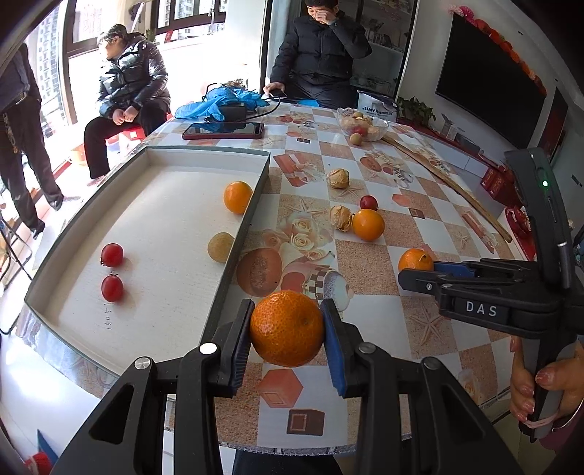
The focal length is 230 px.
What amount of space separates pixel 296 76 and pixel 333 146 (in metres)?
1.01

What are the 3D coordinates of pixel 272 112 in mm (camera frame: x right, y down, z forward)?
(-37, -352, 503)

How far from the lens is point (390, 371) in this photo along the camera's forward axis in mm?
62

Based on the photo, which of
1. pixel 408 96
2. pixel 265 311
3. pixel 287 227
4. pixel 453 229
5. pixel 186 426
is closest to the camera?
pixel 186 426

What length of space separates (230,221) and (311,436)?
21.3 cm

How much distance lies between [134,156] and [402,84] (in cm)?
231.7

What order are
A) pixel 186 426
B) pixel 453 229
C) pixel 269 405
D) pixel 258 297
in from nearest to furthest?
pixel 186 426 < pixel 269 405 < pixel 258 297 < pixel 453 229

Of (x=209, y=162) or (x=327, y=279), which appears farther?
(x=209, y=162)

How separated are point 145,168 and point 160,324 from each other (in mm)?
264

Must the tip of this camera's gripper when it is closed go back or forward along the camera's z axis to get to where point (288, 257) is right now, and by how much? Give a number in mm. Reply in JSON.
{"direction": "forward", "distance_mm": 84}

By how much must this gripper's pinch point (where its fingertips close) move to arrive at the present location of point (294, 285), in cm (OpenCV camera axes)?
(0.7, -0.3, 6.4)

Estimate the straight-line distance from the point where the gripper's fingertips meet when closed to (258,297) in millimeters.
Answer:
59

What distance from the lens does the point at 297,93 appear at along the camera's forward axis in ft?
3.56

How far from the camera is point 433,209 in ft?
1.00

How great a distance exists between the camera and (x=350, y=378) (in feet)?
0.22

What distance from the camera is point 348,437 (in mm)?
114

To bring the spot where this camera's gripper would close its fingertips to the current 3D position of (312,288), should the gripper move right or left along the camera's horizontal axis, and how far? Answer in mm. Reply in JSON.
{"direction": "right", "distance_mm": 23}

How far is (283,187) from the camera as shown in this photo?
0.936 feet

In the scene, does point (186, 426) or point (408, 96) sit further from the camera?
point (408, 96)

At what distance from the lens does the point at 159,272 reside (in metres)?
0.18

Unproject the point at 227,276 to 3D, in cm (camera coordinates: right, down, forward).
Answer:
(-4.6, 2.1, 17.1)

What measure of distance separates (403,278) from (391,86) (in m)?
2.08

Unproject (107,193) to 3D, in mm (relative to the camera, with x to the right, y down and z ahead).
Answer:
(-237, -75, 221)

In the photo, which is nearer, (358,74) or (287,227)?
(287,227)

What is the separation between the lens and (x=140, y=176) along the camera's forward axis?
0.915 feet

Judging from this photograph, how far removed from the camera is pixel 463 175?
178.5cm

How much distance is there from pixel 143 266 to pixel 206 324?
10.8 cm
